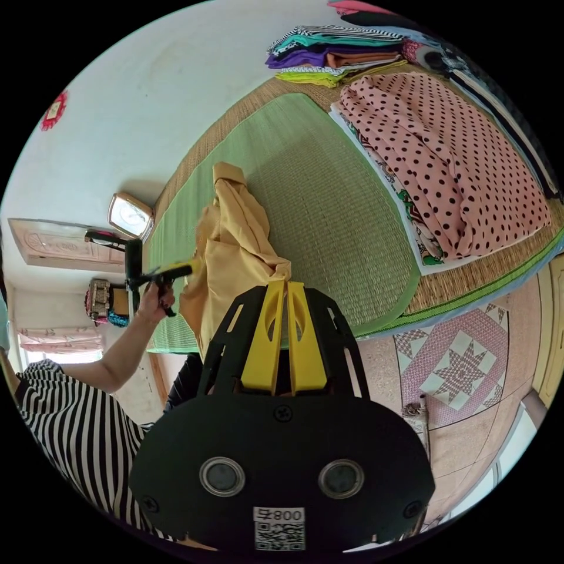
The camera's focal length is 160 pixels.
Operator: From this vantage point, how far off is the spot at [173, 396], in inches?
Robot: Its depth is about 14.7 inches.
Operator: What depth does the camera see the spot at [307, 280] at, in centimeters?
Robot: About 24.0 centimeters.
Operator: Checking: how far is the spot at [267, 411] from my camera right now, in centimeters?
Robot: 4.5 centimeters.
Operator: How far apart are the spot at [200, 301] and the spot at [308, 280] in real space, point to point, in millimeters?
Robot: The distance is about 251 millimeters.
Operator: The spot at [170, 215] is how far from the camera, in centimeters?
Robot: Looks like 61.1 centimeters.
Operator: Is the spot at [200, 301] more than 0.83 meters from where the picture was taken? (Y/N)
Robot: N
